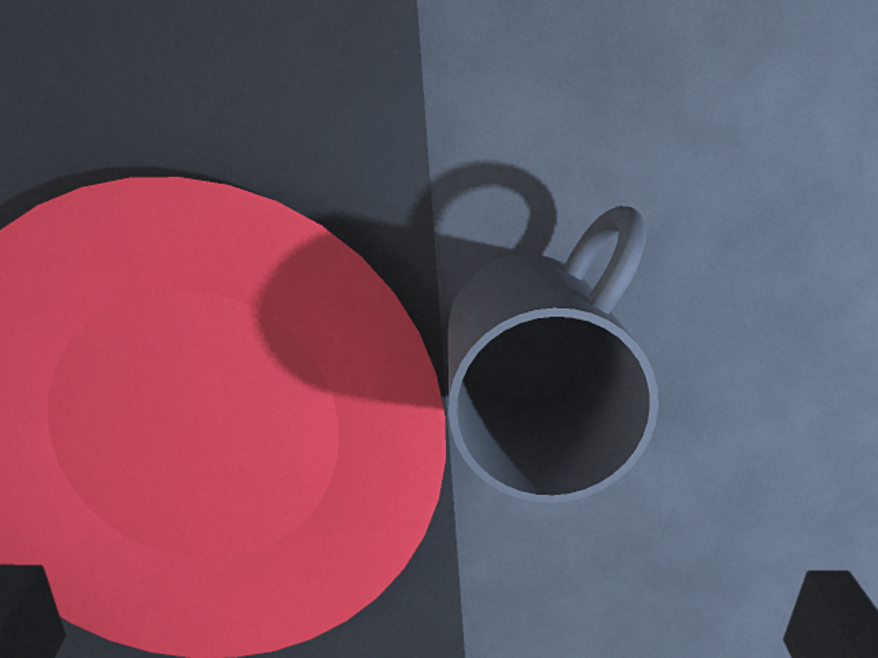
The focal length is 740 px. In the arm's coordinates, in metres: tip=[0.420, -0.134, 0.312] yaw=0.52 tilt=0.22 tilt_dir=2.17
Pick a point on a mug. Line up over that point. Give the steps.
Mug: at (552, 373)
Where the gripper would land: (441, 244)
Gap right in the image ≈ 0.055 m
Gap up in the image ≈ -0.061 m
Image right, in the arm's axes = (cos(yaw), sin(yaw)) = (cos(0.52), sin(0.52)) = (0.868, 0.497)
Image up, in the arm's axes = (-sin(yaw), cos(yaw)) = (-0.497, 0.868)
Move = gap right · image right + gap up · image up = 0.055 · (0.868, 0.497) + (-0.061) · (-0.497, 0.868) = (0.078, -0.026) m
Target = tip + move = (0.420, -0.134) + (0.078, -0.026) = (0.498, -0.160) m
Distance to move = √(0.078² + (-0.026)²) = 0.082 m
Lined up before moving (within 0.02 m)? 0.082 ≥ 0.02, so no
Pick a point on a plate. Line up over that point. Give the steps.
Plate: at (207, 418)
Where the gripper would land: (441, 244)
Gap right in the image ≈ -0.114 m
Gap up in the image ≈ -0.088 m
Image right, in the arm's axes = (cos(yaw), sin(yaw)) = (cos(0.52), sin(0.52)) = (0.868, 0.497)
Image up, in the arm's axes = (-sin(yaw), cos(yaw)) = (-0.497, 0.868)
Move = gap right · image right + gap up · image up = -0.114 · (0.868, 0.497) + (-0.088) · (-0.497, 0.868) = (-0.055, -0.133) m
Target = tip + move = (0.420, -0.134) + (-0.055, -0.133) = (0.365, -0.267) m
Distance to move = √((-0.055)² + (-0.133)²) = 0.144 m
Lined up before moving (within 0.02 m)? 0.144 ≥ 0.02, so no
